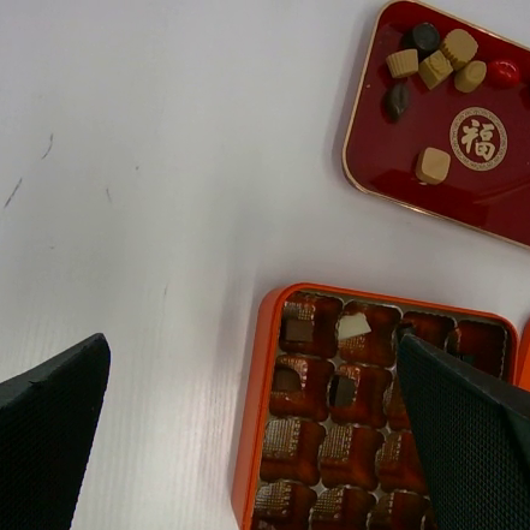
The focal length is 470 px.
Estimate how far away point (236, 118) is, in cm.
36.1
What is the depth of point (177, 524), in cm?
34.0
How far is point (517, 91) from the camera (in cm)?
41.4
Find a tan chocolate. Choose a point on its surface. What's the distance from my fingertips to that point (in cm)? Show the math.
Where the fingertips would meet: at (252, 349), depth ≈ 14.9 cm
Tan chocolate: at (458, 47), depth ≈ 38.5 cm
Forward = object depth - fingertip depth = 38.5 - 14.9 = 23.6 cm
Right of the fingertips ≈ 16.4 cm
Down from the fingertips ≈ -21.9 cm
Straight-line distance = √(forward² + right² + down²) = √(23.6² + 16.4² + (-21.9)²) = 36.1 cm
